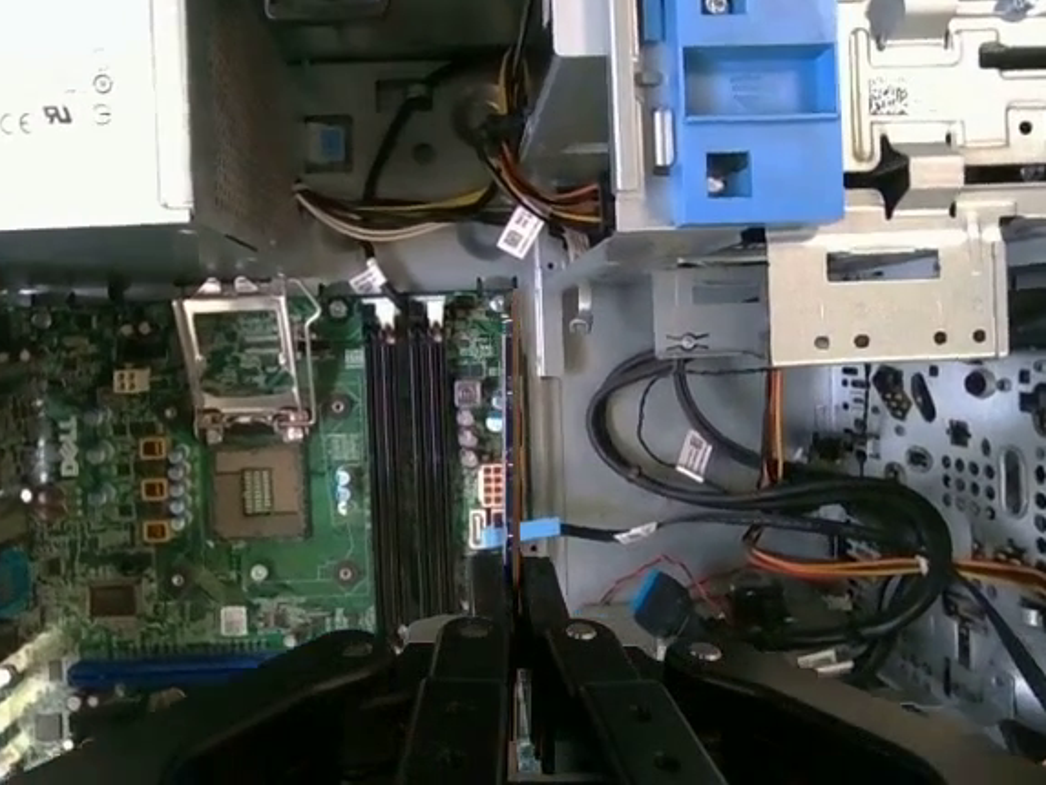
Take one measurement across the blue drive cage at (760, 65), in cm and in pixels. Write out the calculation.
Real size ≈ 4.3 cm
Edge pixels: (651, 69), (836, 63)
Size in the image = √((836 - 651)² + (69 - 63)²) = 185 px
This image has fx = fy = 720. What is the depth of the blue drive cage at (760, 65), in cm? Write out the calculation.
Distance from the camera = focal length × real size / size in the image = 720 × 4.3 / 185 = 16.7 cm
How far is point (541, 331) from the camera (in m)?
0.328
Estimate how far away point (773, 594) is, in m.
0.306
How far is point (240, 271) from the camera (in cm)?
27.8
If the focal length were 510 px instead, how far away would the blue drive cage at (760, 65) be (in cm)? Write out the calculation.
Distance from the camera = focal length × real size / size in the image = 510 × 4.3 / 185 = 11.9 cm
